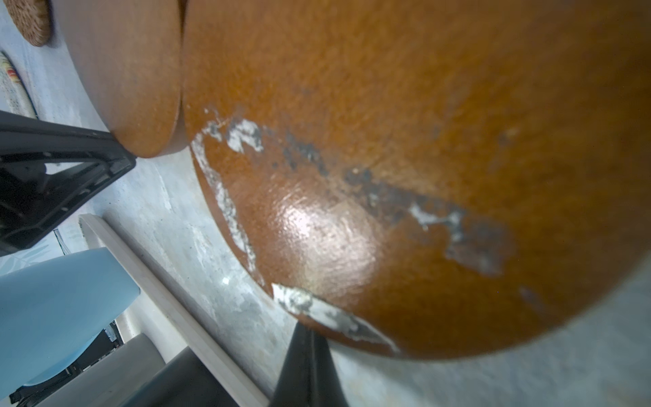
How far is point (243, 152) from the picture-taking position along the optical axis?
0.227ft

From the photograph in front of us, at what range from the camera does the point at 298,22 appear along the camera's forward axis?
4.7cm

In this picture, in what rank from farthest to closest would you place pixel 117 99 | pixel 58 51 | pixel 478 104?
pixel 58 51 → pixel 117 99 → pixel 478 104

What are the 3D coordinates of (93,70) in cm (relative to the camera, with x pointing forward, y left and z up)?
(11.1, 10.4, 6.1)

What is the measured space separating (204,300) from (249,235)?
101 millimetres

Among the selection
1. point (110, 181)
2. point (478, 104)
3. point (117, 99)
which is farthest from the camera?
point (110, 181)

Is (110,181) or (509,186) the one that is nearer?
(509,186)

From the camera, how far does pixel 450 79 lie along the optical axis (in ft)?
0.119

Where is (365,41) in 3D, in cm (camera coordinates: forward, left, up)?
(4.1, -1.0, 2.7)

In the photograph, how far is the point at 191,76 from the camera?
7.2 cm

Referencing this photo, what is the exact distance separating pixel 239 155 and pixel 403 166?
0.158 ft

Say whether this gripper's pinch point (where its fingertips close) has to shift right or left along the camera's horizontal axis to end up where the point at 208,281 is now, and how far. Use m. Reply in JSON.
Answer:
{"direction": "left", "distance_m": 0.061}

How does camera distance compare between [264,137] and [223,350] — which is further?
[223,350]

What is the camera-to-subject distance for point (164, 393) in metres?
0.139

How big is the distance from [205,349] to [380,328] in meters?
0.140

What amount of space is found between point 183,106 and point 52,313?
22.4cm

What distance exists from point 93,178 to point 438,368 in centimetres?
17.9

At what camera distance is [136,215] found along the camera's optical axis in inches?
7.01

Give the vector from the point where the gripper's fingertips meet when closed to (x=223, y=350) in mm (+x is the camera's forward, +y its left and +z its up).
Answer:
(70, 59, -48)

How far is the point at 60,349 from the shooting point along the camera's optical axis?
19.0 cm

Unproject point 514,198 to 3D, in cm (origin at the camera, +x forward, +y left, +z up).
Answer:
(3.6, -3.3, 0.1)

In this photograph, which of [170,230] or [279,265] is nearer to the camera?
[279,265]

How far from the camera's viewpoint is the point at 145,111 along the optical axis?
95 millimetres

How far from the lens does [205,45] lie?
64 mm

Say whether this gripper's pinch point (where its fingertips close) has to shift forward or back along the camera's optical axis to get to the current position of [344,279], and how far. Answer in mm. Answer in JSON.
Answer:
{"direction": "back", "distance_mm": 32}

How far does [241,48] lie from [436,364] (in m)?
0.098

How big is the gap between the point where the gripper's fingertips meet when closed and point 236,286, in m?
0.047
